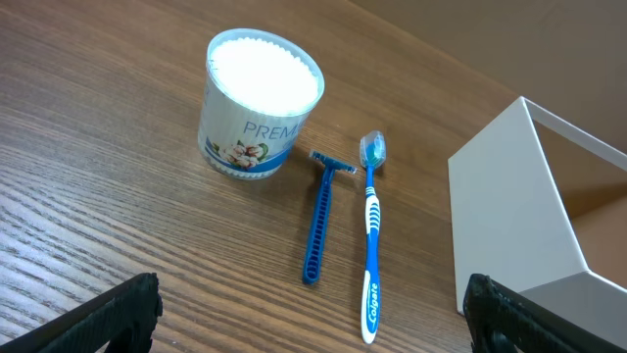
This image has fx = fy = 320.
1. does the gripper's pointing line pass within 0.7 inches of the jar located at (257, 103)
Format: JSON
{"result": false}
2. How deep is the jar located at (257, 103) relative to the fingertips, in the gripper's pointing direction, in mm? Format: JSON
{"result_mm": 126}
